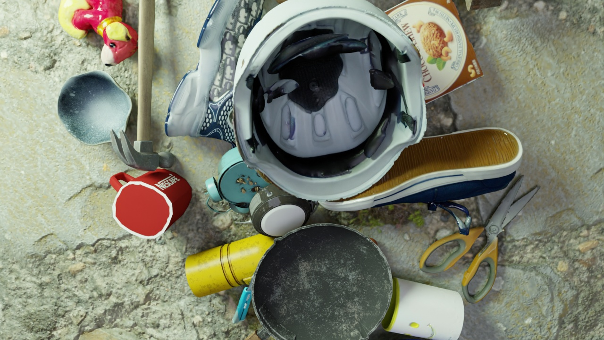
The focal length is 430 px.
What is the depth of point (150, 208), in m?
0.615
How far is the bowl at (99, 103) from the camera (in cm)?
65.3
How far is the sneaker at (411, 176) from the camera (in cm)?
65.1
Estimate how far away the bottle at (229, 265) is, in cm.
68.4
